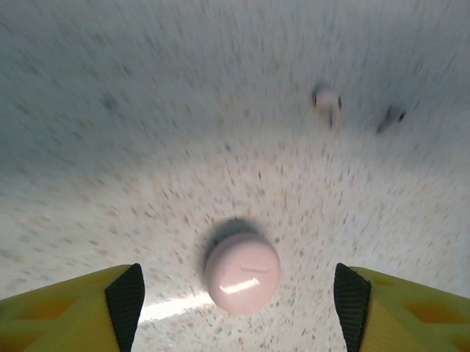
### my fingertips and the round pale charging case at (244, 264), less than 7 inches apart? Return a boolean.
True

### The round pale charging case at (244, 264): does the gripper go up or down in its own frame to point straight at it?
Down

